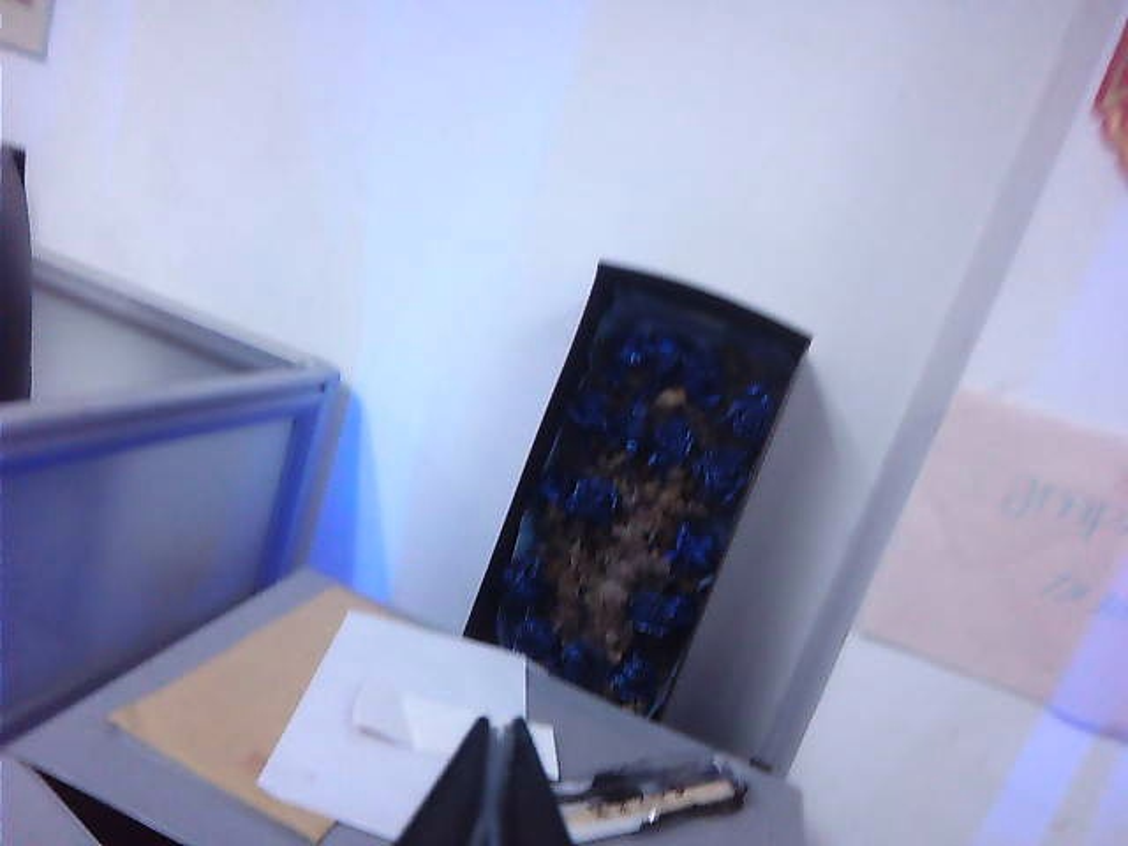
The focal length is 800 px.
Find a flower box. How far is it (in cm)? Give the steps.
Location: (644, 496)
Opposite edges: (532, 449), (734, 527)
Span in the image = sqrt((734 - 532)^2 + (527 - 449)^2) = 217 px
Actual span ≈ 21.1 cm
Depth = focal length * actual span / span in the image = 800 * 21.1 / 217 = 77.8 cm
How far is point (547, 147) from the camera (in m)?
0.865
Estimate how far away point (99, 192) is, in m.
1.044
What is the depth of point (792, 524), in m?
0.853
